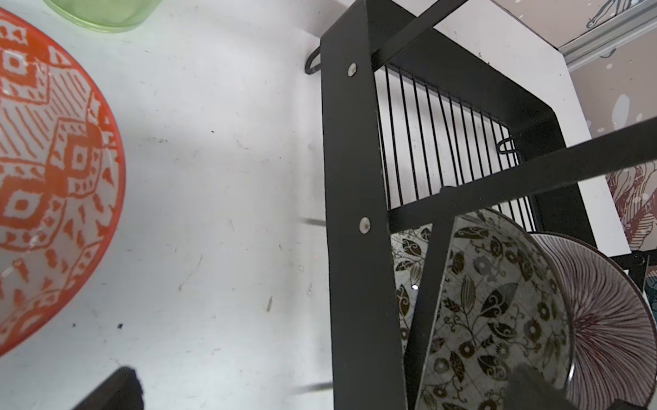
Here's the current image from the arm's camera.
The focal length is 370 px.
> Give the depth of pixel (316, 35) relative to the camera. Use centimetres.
30.6 centimetres
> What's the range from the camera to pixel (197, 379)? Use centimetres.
18.9 centimetres
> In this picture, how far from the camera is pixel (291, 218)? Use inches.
9.6 inches
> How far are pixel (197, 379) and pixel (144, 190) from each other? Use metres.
0.092 metres
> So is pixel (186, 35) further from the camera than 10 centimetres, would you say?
yes
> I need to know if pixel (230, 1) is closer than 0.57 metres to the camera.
yes
